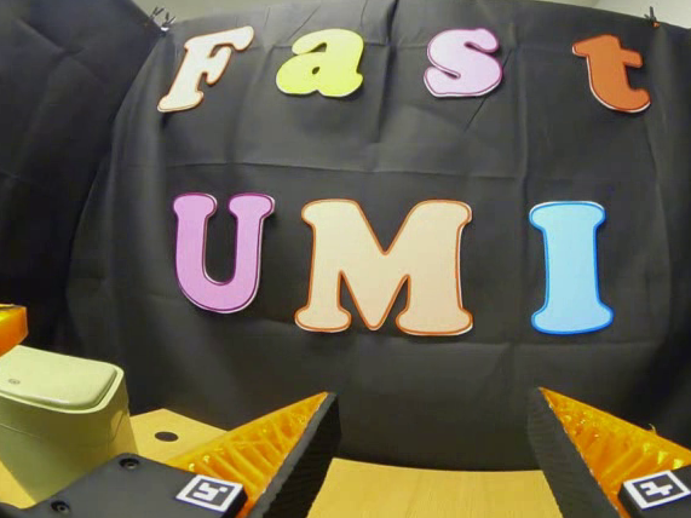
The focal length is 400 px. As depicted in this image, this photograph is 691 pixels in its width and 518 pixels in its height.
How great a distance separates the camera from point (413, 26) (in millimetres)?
903

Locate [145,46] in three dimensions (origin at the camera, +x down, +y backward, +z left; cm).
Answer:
(-83.7, -111.7, 77.8)

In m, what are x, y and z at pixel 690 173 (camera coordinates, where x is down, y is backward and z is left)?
(-0.221, -0.627, -0.759)

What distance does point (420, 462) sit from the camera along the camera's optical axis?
710 mm

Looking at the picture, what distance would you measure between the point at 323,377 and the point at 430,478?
0.32 m

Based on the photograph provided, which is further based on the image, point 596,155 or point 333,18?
point 333,18

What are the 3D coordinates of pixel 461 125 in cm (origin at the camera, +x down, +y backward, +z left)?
(-33.9, -81.0, -24.8)

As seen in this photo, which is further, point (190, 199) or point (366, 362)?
point (190, 199)

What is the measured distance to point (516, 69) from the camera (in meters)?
0.81

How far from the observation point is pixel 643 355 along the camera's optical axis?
1.963 feet

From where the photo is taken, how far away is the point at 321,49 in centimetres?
95.0

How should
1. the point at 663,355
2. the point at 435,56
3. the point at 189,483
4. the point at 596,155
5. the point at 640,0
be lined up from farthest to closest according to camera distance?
the point at 640,0 > the point at 435,56 > the point at 596,155 > the point at 663,355 > the point at 189,483

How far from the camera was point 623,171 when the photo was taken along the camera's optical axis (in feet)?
2.25

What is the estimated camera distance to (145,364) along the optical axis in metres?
0.90

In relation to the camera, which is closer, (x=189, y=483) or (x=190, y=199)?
(x=189, y=483)

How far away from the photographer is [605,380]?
2.012 feet

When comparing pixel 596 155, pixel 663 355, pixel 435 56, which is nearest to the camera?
pixel 663 355

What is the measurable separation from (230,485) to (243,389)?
825mm

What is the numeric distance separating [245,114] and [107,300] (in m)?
0.68

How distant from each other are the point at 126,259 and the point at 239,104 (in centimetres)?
54.4

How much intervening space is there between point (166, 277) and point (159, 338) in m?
0.17

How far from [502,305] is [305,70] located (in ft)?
2.63

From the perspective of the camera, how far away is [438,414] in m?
0.70
